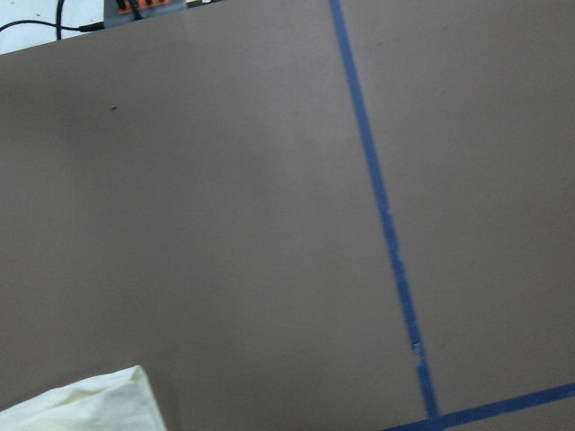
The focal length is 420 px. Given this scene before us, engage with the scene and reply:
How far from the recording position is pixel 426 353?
33.8 cm

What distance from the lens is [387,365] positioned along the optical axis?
337 mm

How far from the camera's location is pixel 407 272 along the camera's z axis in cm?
34.8

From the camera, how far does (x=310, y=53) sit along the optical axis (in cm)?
37.8

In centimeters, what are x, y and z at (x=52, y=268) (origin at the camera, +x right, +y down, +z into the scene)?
(-20.2, 4.7, 35.5)

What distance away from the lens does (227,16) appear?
385mm

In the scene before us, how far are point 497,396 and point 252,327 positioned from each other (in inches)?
8.04

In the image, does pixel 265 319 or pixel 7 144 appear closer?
pixel 265 319

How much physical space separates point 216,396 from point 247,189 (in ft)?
0.568

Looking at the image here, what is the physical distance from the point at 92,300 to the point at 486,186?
13.76 inches

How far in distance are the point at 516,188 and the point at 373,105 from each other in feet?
0.465

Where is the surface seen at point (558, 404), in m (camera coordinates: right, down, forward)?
(0.216, 0.153, 0.331)

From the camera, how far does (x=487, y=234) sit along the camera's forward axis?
35.1cm

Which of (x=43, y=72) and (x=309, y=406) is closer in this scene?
(x=309, y=406)

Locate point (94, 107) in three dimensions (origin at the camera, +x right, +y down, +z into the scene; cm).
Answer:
(-17.6, -9.7, 37.6)

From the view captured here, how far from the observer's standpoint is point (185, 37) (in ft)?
1.257

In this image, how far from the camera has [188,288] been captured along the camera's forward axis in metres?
0.350

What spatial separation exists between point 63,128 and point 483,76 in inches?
14.95

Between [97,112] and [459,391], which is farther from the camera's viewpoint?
[97,112]

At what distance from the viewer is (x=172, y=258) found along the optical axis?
355 mm

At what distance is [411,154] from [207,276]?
20.4 cm
